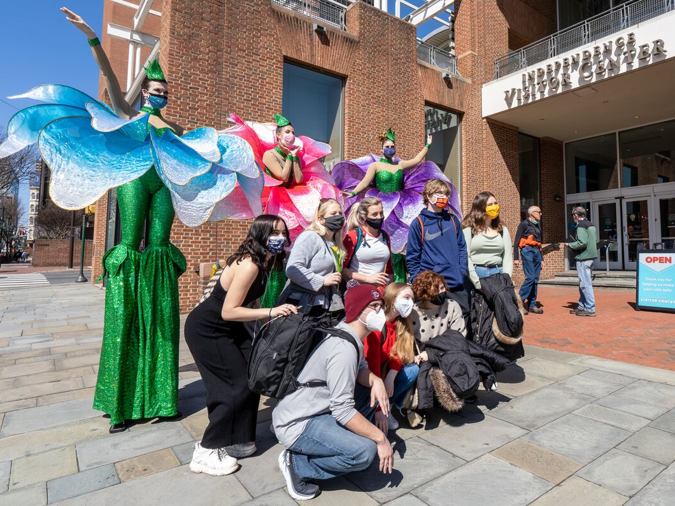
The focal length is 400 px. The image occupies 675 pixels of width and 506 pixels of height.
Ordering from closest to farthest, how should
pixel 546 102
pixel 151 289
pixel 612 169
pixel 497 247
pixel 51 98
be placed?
pixel 51 98
pixel 151 289
pixel 497 247
pixel 546 102
pixel 612 169

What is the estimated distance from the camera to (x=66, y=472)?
88.8 inches

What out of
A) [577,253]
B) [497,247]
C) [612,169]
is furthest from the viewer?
[612,169]

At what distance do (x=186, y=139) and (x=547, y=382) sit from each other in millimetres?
3829

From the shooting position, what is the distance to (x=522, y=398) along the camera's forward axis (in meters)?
3.45

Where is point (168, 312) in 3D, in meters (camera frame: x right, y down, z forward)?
(-1.27, 0.44, 2.97)

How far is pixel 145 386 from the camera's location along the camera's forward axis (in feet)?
9.53

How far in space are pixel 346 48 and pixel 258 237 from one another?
9.08 meters

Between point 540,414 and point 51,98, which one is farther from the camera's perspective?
point 540,414

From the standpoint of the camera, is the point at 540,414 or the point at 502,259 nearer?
the point at 540,414

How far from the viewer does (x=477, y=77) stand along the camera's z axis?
13.1 meters

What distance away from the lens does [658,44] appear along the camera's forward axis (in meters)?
9.19

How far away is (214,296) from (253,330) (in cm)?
34

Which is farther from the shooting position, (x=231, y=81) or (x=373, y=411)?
(x=231, y=81)

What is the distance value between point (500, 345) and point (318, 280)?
1746mm

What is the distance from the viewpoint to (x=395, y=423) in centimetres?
278

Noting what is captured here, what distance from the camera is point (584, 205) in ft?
49.5

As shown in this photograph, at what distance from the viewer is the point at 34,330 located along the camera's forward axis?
6429 mm

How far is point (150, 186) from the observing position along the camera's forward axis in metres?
2.93

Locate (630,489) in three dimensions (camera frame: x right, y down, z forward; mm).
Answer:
(1547, 1253, 2107)

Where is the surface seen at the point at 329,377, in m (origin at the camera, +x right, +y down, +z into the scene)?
(-0.04, 0.63, 2.02)

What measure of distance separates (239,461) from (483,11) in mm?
14969

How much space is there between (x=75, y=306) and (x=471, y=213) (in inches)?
364
